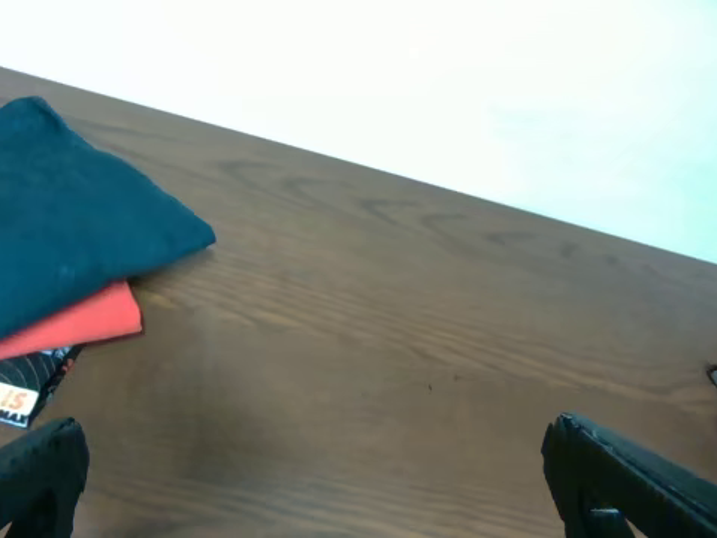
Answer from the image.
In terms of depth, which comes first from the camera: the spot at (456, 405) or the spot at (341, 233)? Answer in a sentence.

When the spot at (456, 405) and the spot at (341, 233) are compared by distance to the camera, the closer is the spot at (456, 405).

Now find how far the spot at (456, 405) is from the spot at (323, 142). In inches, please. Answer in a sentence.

The distance of the spot at (323, 142) from the spot at (456, 405) is about 16.7 inches.

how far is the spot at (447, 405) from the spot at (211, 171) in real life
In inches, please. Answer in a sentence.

Measured point to point, the spot at (211, 171) and the spot at (447, 405) are 15.8 inches apart.

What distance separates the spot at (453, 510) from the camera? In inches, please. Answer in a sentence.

The spot at (453, 510) appears at a camera distance of 16.3 inches.

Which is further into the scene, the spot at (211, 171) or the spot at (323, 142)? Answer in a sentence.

Of the two, the spot at (211, 171) and the spot at (323, 142), the farther is the spot at (323, 142).

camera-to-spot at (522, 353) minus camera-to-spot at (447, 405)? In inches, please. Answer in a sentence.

Behind the spot at (447, 405), at a greater camera distance, sits the spot at (522, 353), by 3.6 inches.

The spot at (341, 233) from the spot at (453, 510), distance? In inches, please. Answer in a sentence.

The 3D distance between the spot at (341, 233) and the spot at (453, 510) comes to 13.2 inches.

